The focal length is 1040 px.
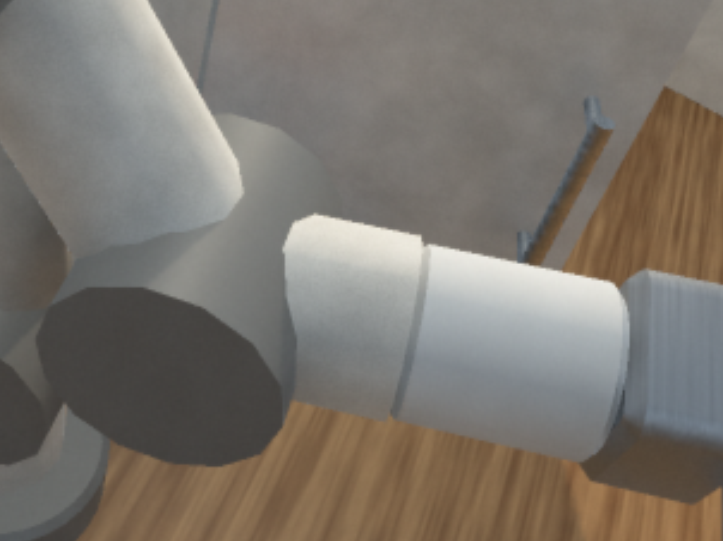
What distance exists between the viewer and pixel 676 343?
0.336 m

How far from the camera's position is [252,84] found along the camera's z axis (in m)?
0.556

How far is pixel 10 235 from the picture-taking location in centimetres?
35.6

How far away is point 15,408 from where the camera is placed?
38.8 cm

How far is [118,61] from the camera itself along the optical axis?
29.5 centimetres

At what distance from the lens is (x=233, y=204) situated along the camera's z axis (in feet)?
1.077

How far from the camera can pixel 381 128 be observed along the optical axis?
1.870 feet

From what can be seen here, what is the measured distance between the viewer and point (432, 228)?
61.9cm

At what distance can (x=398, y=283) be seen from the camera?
331 mm
